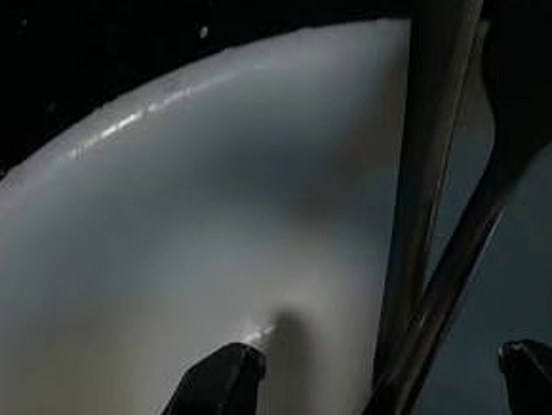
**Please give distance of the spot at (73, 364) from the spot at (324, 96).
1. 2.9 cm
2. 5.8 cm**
2.

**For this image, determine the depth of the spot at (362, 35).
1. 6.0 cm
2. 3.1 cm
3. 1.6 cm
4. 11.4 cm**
4.

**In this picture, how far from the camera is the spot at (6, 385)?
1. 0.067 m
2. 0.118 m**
2.

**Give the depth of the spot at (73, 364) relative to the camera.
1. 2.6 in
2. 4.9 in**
2.

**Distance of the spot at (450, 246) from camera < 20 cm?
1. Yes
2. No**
1.

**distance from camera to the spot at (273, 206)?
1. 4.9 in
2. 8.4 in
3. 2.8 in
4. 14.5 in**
1.

